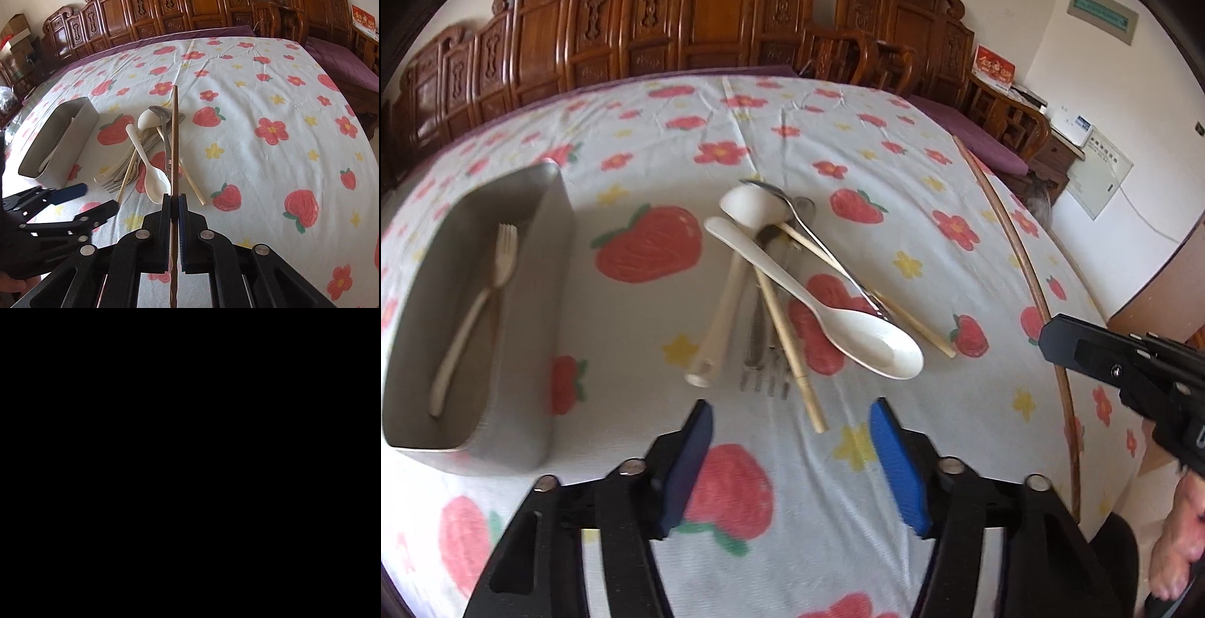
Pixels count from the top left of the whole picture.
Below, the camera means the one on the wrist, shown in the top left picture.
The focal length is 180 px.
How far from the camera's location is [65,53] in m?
1.248

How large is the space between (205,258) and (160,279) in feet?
0.424

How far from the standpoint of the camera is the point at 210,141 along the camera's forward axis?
256mm

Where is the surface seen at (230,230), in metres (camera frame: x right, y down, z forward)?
(0.046, 0.084, 0.178)

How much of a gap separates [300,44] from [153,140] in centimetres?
74.0

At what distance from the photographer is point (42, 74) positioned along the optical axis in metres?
1.252

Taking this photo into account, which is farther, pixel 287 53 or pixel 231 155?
pixel 287 53

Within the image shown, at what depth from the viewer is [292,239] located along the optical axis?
0.514ft

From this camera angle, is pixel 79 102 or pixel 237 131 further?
pixel 79 102

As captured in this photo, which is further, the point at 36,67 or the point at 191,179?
the point at 36,67

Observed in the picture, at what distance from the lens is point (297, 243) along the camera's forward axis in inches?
5.99

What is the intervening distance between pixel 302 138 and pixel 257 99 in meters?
0.112

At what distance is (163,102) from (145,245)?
30.0cm

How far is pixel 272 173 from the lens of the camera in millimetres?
209

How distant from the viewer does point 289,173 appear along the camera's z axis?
20.5 centimetres

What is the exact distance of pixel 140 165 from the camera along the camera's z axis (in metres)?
0.252

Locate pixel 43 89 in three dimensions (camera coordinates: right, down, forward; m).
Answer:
(-0.818, -0.378, 0.692)

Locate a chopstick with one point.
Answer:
(174, 146)
